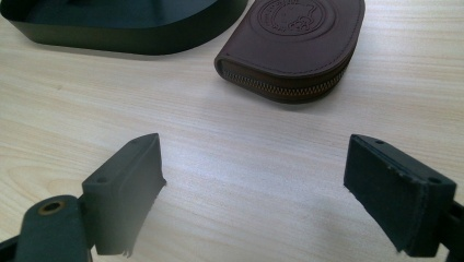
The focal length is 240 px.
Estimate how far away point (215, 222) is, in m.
0.136
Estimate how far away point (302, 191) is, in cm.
13.6
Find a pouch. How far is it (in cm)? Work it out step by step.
Location: (296, 45)
Opposite edges: (220, 51), (352, 51)
Size in pixels = 352 - 220 = 132 px
Physical size ≈ 8.6 cm
Depth = focal length * physical size / size in pixels = 240 * 8.6 / 132 = 15.6 cm
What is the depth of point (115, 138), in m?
0.179
